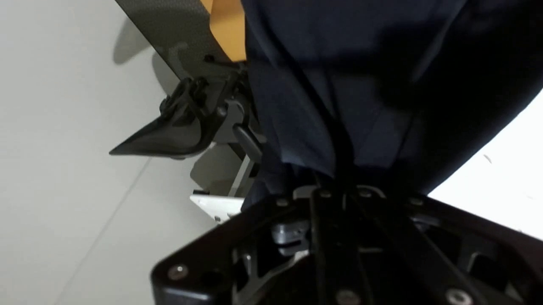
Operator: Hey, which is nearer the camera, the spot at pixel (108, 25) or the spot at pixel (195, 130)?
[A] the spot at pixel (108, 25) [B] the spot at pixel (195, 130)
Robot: B
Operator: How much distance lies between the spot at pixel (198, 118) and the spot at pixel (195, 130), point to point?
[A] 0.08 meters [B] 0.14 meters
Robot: A
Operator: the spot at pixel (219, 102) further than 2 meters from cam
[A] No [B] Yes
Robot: A
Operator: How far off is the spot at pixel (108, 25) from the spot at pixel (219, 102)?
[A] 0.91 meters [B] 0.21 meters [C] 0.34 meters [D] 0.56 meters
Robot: A
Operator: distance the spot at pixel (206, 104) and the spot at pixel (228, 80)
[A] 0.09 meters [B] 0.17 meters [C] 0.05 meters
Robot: B
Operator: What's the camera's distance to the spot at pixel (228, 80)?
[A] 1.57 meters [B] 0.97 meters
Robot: A
